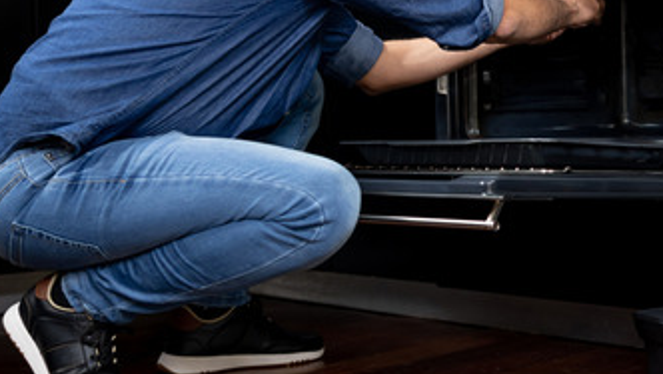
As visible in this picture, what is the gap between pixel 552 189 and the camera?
1628 mm

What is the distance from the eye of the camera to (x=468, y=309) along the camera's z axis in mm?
2554

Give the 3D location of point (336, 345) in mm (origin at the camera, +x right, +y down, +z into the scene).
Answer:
(11, 312, 2378)

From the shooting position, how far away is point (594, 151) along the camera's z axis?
1829 millimetres

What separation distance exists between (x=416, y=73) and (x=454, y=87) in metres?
0.21

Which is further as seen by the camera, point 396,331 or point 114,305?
point 396,331

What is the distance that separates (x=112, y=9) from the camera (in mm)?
1859

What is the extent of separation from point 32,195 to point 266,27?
1.42 ft

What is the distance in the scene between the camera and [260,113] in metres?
2.00

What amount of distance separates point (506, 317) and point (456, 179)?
84cm

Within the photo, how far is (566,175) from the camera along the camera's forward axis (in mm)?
1696

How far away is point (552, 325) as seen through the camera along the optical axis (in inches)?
93.7

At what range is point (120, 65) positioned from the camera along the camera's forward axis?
1.85 m

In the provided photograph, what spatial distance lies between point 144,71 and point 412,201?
1.80ft

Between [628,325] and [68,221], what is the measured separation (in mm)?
1047

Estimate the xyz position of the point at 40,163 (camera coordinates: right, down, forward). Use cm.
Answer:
(-44, -4, 186)

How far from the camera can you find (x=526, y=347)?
2275mm

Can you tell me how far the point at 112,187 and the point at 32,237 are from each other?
171 mm

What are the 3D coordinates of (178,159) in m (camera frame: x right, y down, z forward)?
(-0.22, -0.04, 1.80)

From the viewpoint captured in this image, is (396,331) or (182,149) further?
(396,331)

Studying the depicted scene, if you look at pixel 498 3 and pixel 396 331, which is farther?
pixel 396 331
